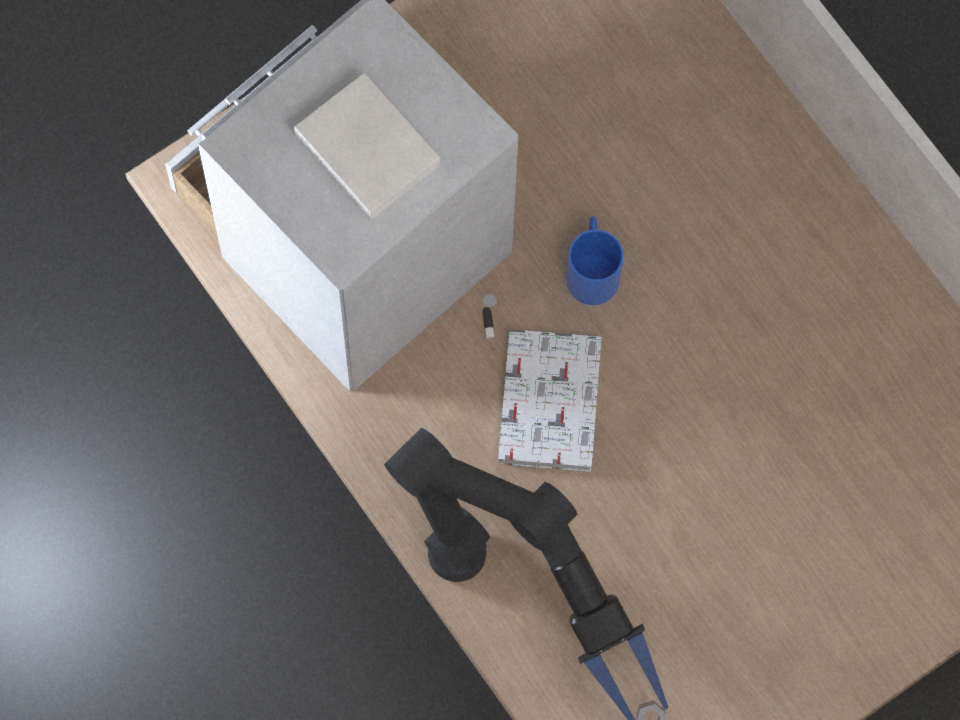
Query: Need depth of the plug seen at column 488, row 322 from the camera. (in meters) Digits only.
Result: 4.9
Query: If you measured from the camera, would the book seen at column 550, row 400 or pixel column 111, row 175 be closer?
Result: book seen at column 550, row 400
Query: How far is the book seen at column 550, row 400 located from the box seen at column 367, row 146 (meters)? Digits only.
Result: 0.6
Query: Pixel column 169, row 161 and pixel column 151, row 154: which of them is farther from the lens?
Result: pixel column 151, row 154
